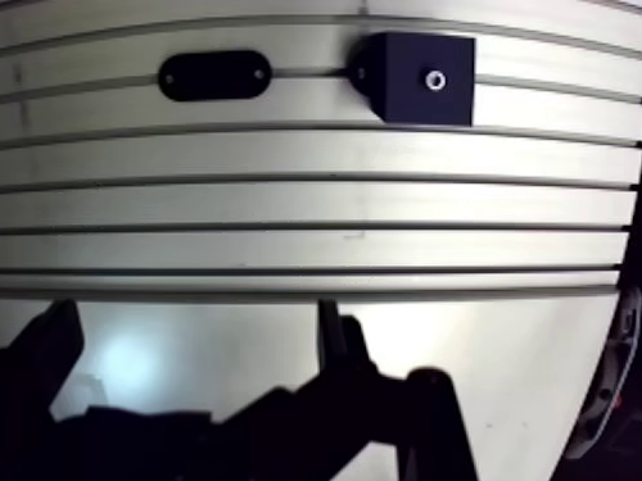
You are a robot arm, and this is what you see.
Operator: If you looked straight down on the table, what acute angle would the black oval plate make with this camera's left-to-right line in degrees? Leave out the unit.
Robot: 0
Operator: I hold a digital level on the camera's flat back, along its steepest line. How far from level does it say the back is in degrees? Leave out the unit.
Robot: 20
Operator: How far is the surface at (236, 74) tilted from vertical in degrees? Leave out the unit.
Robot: 76
